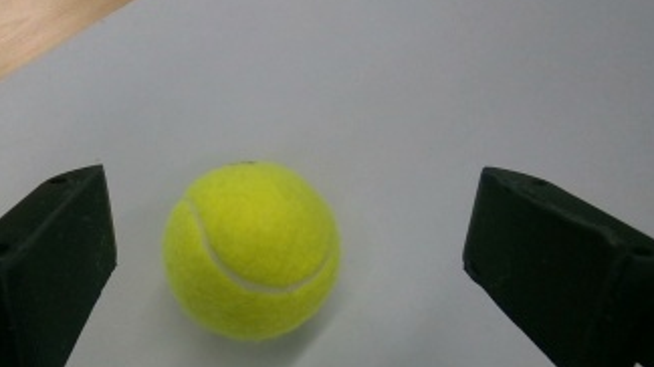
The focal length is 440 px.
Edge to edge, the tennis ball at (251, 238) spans 0.060 meters.
